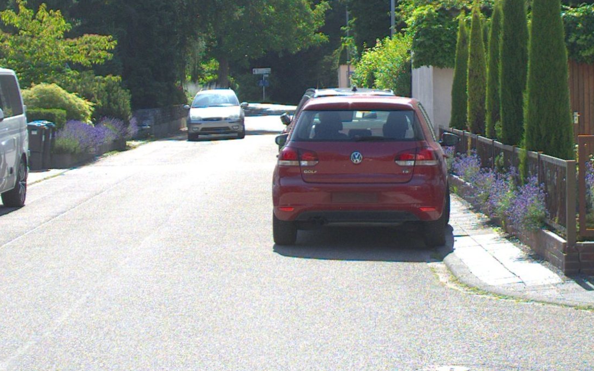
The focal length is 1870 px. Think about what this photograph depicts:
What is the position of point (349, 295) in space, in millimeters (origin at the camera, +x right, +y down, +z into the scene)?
(408, 842, 14428)

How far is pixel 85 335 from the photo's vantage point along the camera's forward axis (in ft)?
39.4

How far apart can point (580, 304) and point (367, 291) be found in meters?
1.76

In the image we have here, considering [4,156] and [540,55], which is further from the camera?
[4,156]

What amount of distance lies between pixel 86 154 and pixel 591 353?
2843cm

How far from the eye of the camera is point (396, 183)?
18.0m

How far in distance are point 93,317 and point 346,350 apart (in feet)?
7.74

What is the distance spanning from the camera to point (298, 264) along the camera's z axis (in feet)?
55.3

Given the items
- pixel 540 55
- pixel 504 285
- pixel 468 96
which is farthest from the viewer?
pixel 468 96

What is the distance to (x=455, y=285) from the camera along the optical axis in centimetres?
1542

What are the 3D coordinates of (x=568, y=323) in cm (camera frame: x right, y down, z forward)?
(183, 93, 1263)

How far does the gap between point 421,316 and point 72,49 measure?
37213 mm

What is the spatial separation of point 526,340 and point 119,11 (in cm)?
5244

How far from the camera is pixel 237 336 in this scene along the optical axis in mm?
12065

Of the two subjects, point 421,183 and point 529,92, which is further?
point 529,92

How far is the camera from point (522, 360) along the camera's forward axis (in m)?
10.9

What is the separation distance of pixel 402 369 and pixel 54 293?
188 inches

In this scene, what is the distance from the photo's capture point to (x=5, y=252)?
61.2 ft

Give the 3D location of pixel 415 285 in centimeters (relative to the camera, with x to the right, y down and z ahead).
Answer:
(96, 81, 1516)

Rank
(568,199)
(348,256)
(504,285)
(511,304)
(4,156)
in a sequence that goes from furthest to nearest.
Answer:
(4,156), (348,256), (568,199), (504,285), (511,304)

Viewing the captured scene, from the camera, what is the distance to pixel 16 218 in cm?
2353

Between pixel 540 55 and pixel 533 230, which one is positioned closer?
pixel 533 230

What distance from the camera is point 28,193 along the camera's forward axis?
83.9 ft
